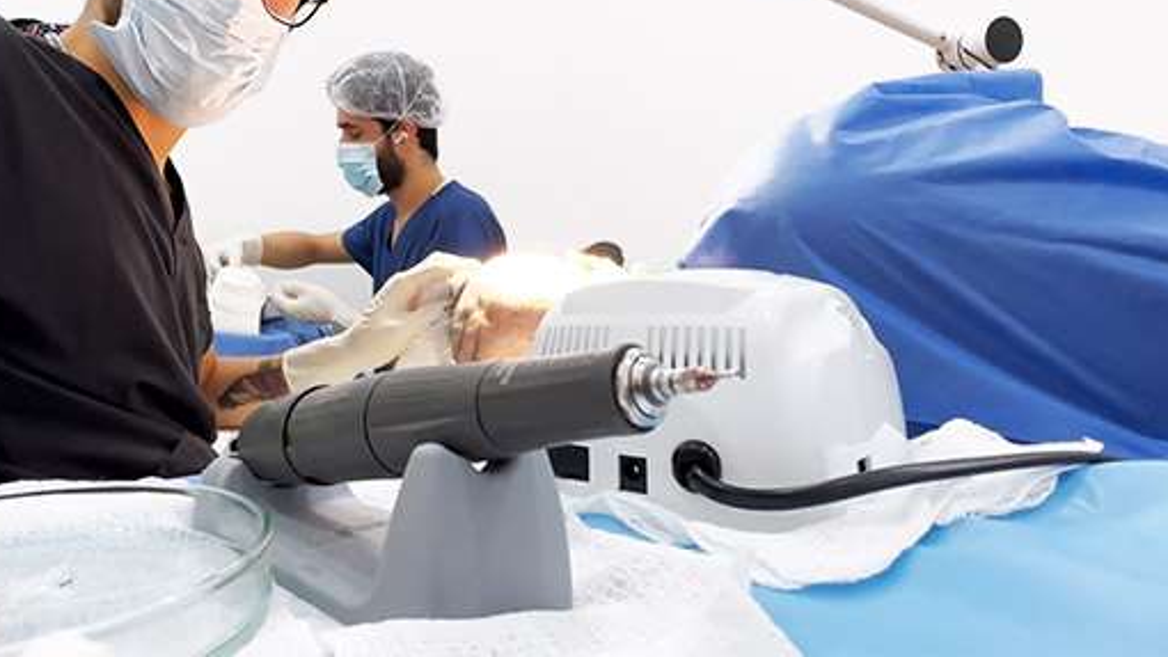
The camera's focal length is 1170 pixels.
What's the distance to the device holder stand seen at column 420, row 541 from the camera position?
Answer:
That's 0.379 meters.
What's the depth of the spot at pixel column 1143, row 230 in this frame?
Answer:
Around 0.744 meters.
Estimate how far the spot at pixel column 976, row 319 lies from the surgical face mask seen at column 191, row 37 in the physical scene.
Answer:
Looks like 0.580 meters.
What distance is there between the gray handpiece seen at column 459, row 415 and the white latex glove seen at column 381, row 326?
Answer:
Straight line: 0.618 meters.
